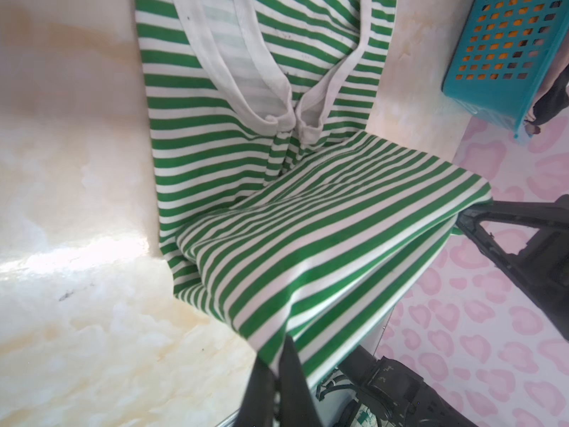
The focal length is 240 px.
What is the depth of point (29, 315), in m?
0.12
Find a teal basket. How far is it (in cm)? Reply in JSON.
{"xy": [515, 31], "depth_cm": 27.4}
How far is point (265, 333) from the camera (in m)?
0.08
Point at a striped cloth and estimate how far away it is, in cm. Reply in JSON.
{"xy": [309, 215], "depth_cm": 11.6}
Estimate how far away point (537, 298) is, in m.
0.15
